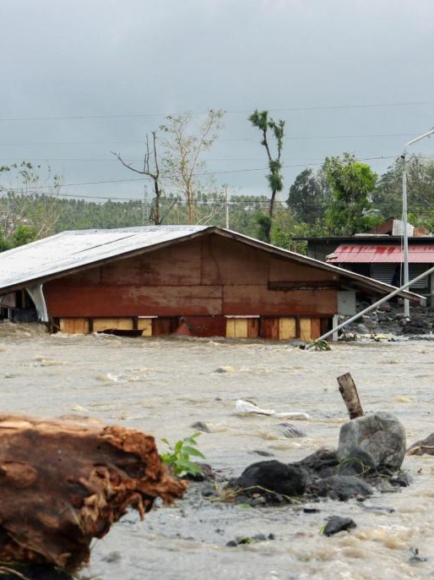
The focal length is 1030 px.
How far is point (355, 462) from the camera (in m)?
8.023
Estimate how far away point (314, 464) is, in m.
8.352
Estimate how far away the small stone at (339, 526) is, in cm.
646.5
